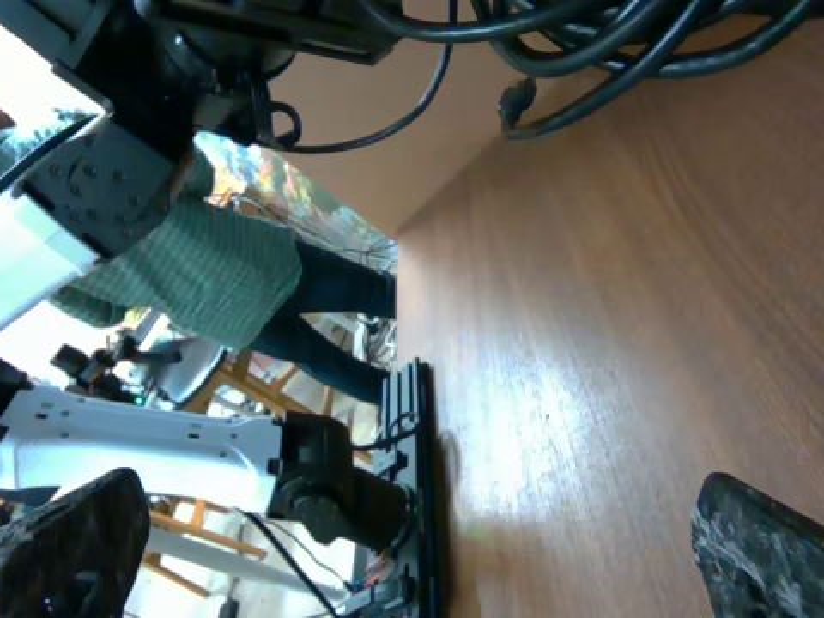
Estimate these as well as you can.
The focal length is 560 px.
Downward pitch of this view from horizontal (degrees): 28
